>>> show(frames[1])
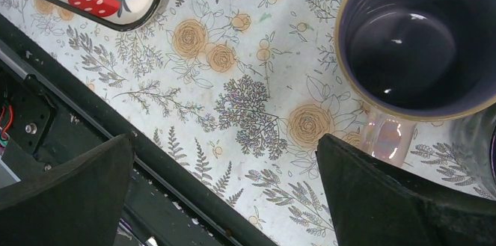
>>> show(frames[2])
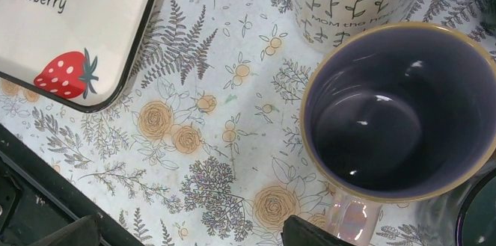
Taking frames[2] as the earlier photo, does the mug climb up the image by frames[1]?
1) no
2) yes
2) yes
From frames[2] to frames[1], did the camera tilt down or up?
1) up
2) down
2) down
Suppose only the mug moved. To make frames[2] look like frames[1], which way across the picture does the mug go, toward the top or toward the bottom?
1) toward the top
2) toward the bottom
1) toward the top
